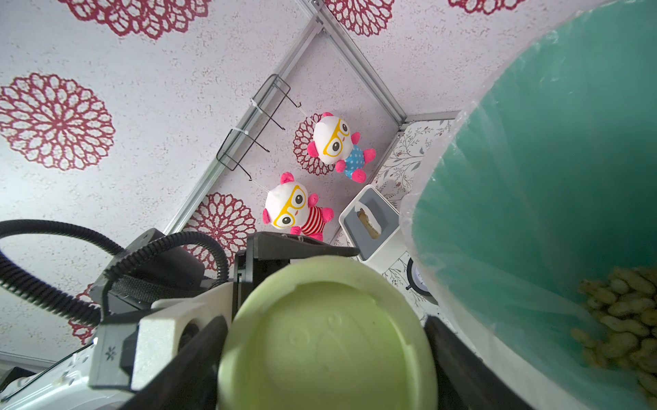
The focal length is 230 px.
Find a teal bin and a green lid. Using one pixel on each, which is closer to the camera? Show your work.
Teal bin: pixel (530, 205), depth ≈ 21.3 cm
Green lid: pixel (327, 345), depth ≈ 8.0 cm
Compare the depths: 8.0 < 21.3
Closer: green lid
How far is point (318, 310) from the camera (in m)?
0.082
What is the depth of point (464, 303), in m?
0.122
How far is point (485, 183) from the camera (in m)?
0.197
